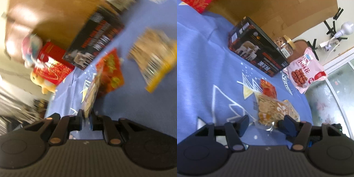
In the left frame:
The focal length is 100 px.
### Guess how far the point at (166, 112) is from the lens. Report lengths in centimetres. Just the number.
7.5

### Is the camera more than 40 centimetres away from the point at (77, 137)? (Y/N)
N.

### Report the depth value at the point at (28, 106). Report lengths in centimetres. Just the number.
96.8

